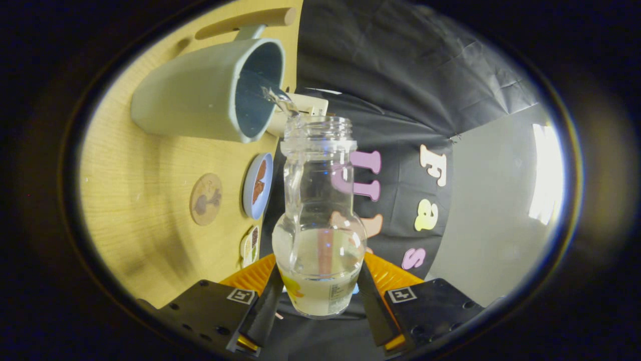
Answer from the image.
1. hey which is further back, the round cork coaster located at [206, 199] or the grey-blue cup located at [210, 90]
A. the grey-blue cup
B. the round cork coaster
B.
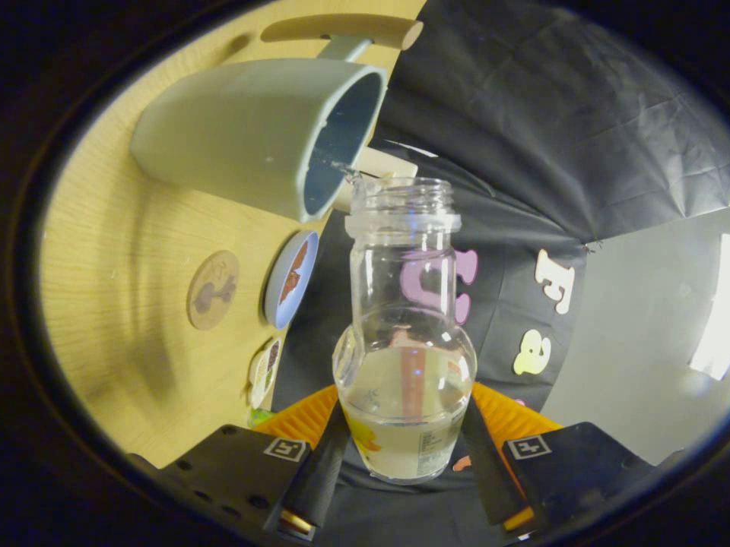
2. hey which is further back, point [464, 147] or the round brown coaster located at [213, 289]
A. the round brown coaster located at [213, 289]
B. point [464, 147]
B.
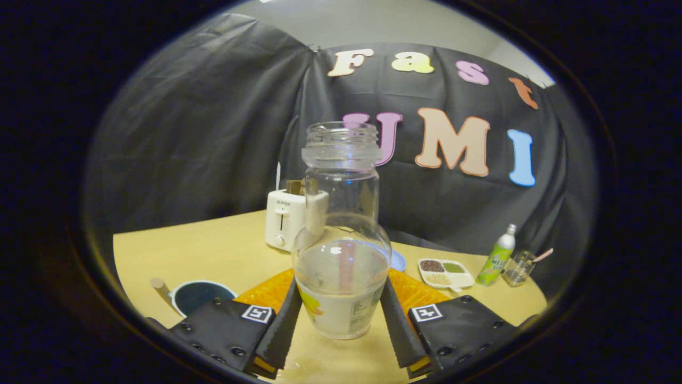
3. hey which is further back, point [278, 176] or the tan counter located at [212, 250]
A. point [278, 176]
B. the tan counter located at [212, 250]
A.
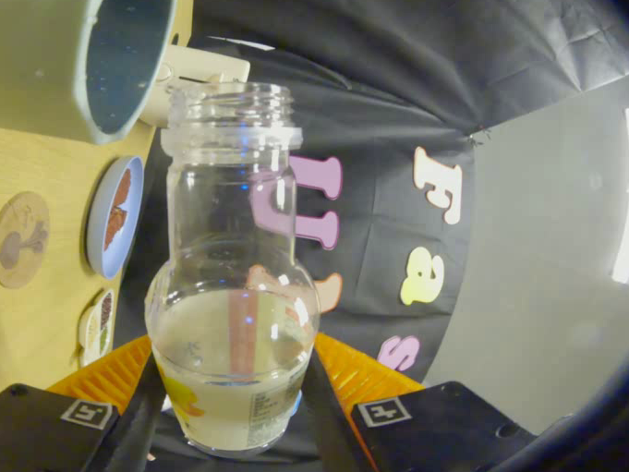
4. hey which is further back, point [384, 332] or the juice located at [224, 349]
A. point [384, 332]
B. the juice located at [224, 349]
A.
